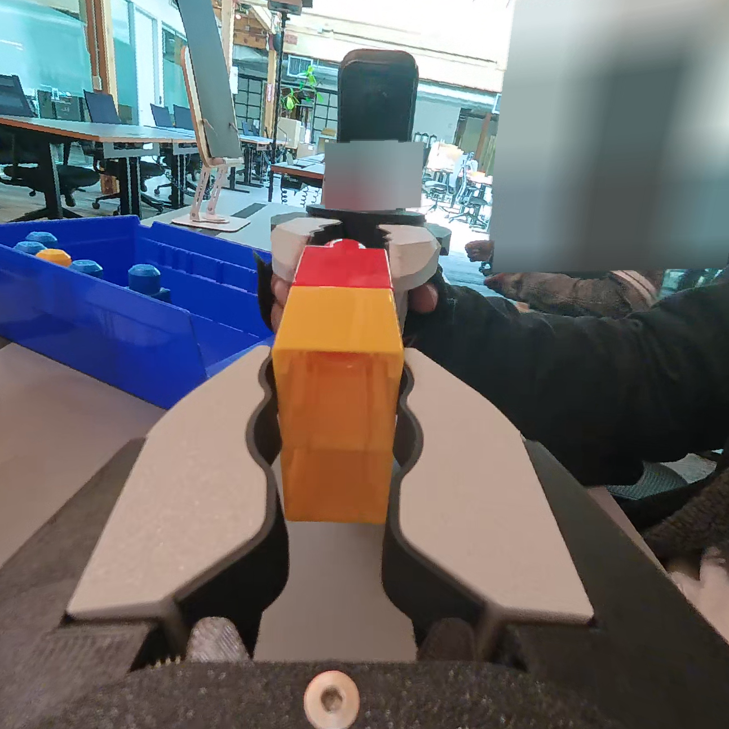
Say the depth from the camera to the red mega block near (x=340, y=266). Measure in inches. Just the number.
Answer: 5.8
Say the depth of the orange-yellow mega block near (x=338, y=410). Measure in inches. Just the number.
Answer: 4.5
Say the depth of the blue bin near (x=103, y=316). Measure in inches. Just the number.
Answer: 14.0
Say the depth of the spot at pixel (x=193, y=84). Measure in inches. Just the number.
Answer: 39.8
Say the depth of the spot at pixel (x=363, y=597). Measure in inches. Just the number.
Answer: 9.9
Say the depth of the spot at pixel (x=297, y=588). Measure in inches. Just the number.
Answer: 9.7
